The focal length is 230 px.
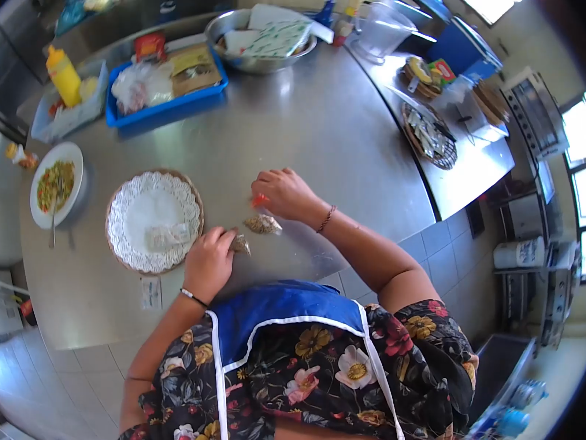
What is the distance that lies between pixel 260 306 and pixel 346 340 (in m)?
0.11

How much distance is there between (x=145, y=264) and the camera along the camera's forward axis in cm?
36.7

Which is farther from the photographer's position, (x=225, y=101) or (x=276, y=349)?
(x=225, y=101)

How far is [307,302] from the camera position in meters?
0.23

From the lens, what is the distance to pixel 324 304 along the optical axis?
23.0cm

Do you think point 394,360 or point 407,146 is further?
point 407,146

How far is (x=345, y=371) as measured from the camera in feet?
0.57

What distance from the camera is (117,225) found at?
1.188ft

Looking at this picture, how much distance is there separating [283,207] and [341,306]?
0.20m

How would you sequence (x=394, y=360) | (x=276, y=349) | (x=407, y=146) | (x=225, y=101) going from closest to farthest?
1. (x=394, y=360)
2. (x=276, y=349)
3. (x=225, y=101)
4. (x=407, y=146)

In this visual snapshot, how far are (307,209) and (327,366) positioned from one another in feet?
0.82

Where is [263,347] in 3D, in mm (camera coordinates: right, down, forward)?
(-29, 137, 215)

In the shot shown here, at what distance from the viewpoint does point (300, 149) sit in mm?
688

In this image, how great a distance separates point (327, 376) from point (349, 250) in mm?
227

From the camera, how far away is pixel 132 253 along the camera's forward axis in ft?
1.20

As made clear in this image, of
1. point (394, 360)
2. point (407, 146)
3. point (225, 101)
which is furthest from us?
point (407, 146)

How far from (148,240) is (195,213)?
0.376 feet

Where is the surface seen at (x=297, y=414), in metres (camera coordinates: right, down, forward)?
(0.009, 0.164, 0.139)

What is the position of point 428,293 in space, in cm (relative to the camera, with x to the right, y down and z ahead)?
(19.1, 9.7, 26.1)

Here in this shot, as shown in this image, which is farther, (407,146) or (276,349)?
(407,146)

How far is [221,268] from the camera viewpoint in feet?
1.12

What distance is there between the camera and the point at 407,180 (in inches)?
22.48

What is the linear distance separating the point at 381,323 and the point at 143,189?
477 millimetres
